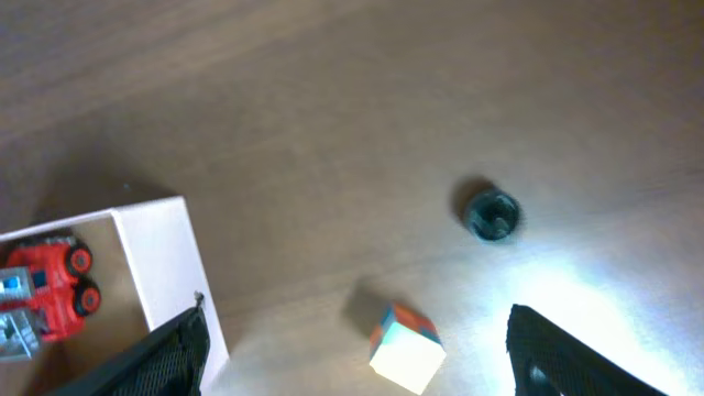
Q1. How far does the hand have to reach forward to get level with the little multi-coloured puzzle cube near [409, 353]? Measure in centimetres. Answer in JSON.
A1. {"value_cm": 16.3}

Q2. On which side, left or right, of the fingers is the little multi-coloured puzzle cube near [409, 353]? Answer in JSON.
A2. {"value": "right"}

